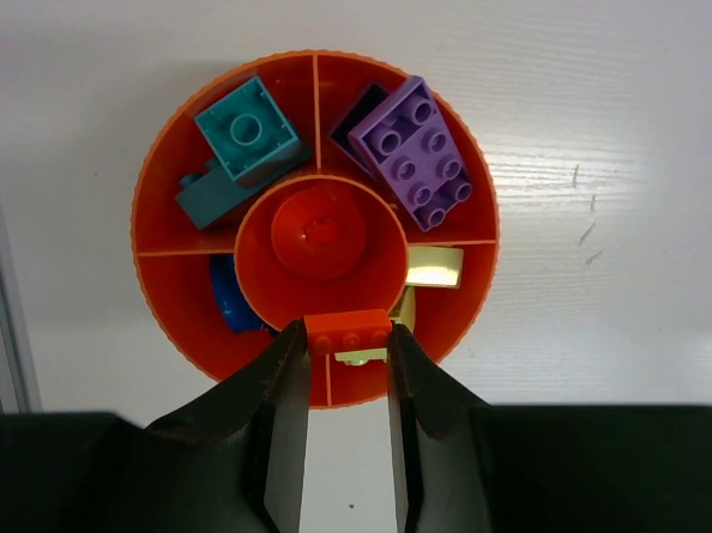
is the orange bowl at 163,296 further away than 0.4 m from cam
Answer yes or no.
no

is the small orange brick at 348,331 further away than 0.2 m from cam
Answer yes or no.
no

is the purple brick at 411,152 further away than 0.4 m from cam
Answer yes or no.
no

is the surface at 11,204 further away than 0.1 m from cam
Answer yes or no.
yes

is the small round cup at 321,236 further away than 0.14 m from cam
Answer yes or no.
yes

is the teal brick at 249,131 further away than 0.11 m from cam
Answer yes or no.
yes

